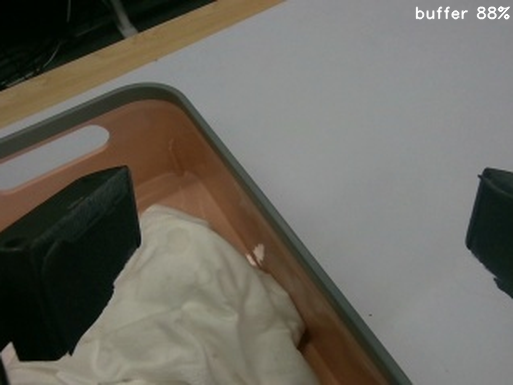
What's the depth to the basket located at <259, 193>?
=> Approx. 18.2 cm
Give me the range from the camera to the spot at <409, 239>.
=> Approx. 25.4 cm
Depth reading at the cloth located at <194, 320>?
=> Approx. 18.9 cm
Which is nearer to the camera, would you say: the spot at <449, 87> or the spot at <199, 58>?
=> The spot at <449, 87>
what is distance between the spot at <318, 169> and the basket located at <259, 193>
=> Approx. 13.2 cm
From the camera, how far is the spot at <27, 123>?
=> Approx. 37.7 cm
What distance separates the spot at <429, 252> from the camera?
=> Approx. 24.6 cm
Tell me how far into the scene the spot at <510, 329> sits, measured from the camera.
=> Approx. 21.0 cm
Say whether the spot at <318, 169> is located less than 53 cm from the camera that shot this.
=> Yes
